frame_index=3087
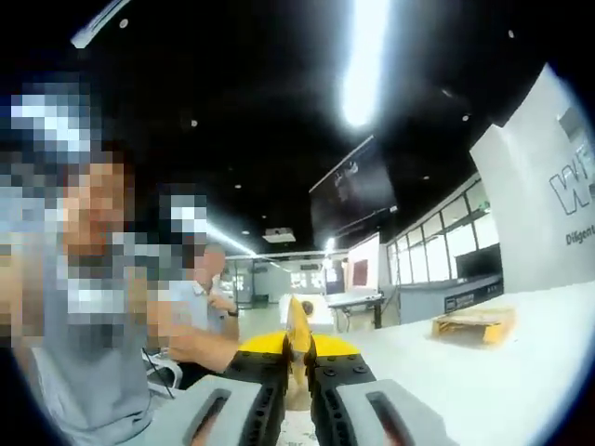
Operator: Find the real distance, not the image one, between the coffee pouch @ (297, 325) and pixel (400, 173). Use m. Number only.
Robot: 3.44
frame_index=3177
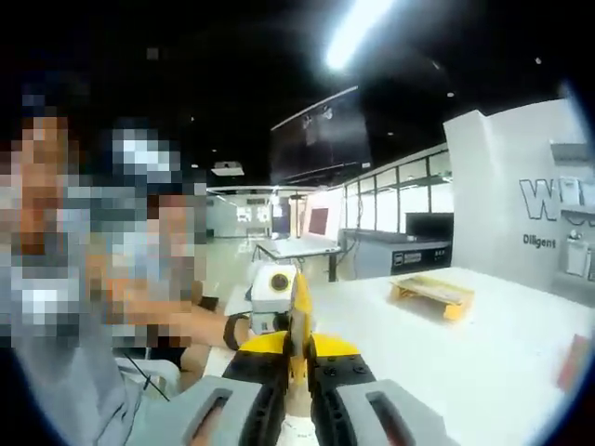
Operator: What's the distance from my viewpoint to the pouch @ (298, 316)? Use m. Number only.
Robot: 0.09
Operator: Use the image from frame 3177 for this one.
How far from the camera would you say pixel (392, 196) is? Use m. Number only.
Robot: 4.41
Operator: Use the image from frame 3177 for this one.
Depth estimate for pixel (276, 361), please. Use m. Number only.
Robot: 0.07
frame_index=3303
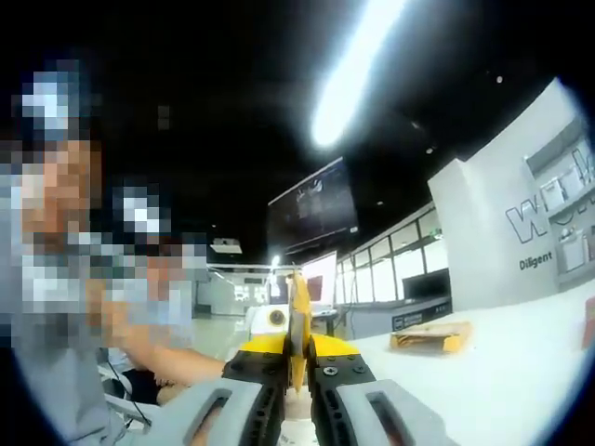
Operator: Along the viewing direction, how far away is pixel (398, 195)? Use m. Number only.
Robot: 3.18
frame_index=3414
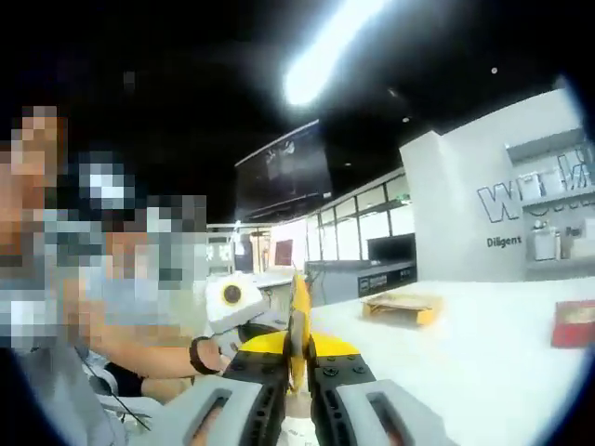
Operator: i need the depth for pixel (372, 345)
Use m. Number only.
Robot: 0.38
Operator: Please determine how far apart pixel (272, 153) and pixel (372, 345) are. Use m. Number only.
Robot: 0.86
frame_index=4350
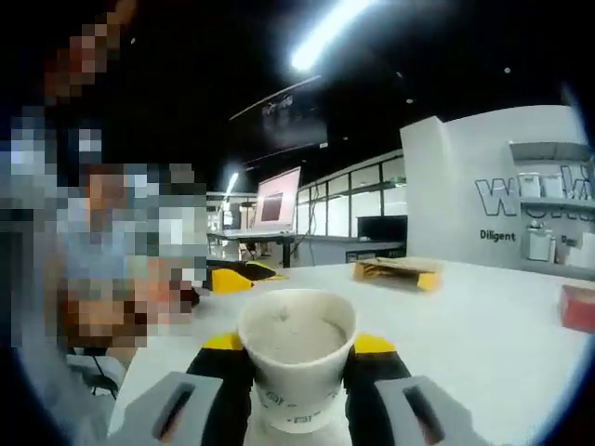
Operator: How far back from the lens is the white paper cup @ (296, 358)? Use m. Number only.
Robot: 0.10
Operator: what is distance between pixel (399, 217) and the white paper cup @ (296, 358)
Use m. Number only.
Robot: 3.50
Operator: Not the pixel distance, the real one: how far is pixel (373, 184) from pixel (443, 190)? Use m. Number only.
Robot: 2.09
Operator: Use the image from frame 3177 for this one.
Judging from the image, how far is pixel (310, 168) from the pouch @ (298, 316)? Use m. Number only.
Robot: 0.79
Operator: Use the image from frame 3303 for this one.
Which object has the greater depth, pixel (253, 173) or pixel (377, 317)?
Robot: pixel (253, 173)
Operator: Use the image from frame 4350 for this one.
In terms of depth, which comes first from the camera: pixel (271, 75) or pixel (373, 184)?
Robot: pixel (271, 75)
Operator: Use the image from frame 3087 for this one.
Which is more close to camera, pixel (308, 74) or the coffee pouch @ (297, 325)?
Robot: coffee pouch @ (297, 325)
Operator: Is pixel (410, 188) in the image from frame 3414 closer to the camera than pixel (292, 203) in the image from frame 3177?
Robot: Yes
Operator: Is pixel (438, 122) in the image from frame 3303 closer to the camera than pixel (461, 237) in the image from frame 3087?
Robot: Yes
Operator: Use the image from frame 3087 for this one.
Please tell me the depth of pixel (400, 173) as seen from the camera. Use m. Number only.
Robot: 2.84
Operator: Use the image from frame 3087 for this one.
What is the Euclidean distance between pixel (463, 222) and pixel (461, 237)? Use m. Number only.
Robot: 0.32
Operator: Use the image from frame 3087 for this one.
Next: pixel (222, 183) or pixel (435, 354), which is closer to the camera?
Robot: pixel (435, 354)
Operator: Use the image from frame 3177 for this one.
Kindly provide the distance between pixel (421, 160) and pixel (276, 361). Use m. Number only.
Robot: 4.50
